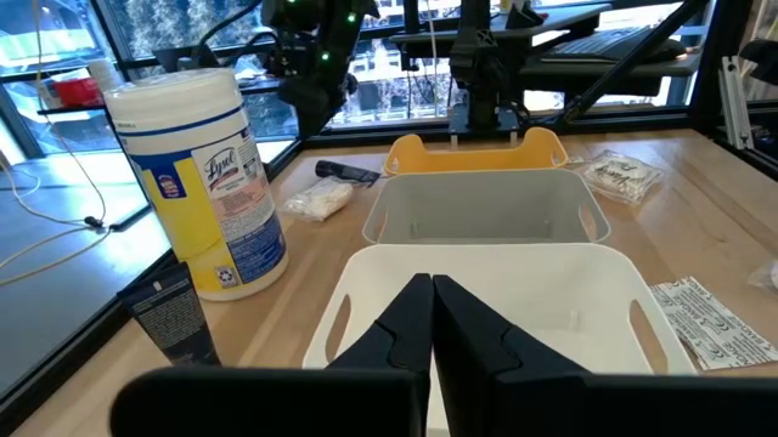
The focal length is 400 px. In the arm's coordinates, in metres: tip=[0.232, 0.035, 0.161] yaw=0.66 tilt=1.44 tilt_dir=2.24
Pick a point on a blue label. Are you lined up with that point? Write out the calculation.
Blue label: pixel (258, 249)
Spot straight below the gripper: below the image
Gap right in the image ≈ -0.159 m
Gap up in the image ≈ 0.247 m
Image right, in the arm's axes = (cos(yaw), sin(yaw)) = (cos(0.66), sin(0.66)) = (0.790, 0.613)
Image up, in the arm's axes = (-sin(yaw), cos(yaw)) = (-0.613, 0.790)
Move = gap right × image right + gap up × image up = -0.159 × (0.790, 0.613) + 0.247 × (-0.613, 0.790) = (-0.277, 0.098) m
New position = tip + move = (0.232, 0.035) + (-0.277, 0.098) = (-0.045, 0.133) m
Length of the move = √((-0.277)² + 0.098²) = 0.294 m
Lined up (within 0.02 m)? 0.294 ≥ 0.02, so no
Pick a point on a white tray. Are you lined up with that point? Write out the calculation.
White tray: pixel (563, 289)
Spot straight below the gripper: below the image
Gap right in the image ≈ 0.104 m
Gap up in the image ≈ 0.145 m
Image right, in the arm's axes = (cos(yaw), sin(yaw)) = (cos(0.66), sin(0.66)) = (0.790, 0.613)
Image up, in the arm's axes = (-sin(yaw), cos(yaw)) = (-0.613, 0.790)
Move = gap right × image right + gap up × image up = 0.104 × (0.790, 0.613) + 0.145 × (-0.613, 0.790) = (-0.007, 0.178) m
New position = tip + move = (0.232, 0.035) + (-0.007, 0.178) = (0.225, 0.213) m
Length of the move = √((-0.007)² + 0.178²) = 0.178 m
Lined up (within 0.02 m)? 0.178 ≥ 0.02, so no
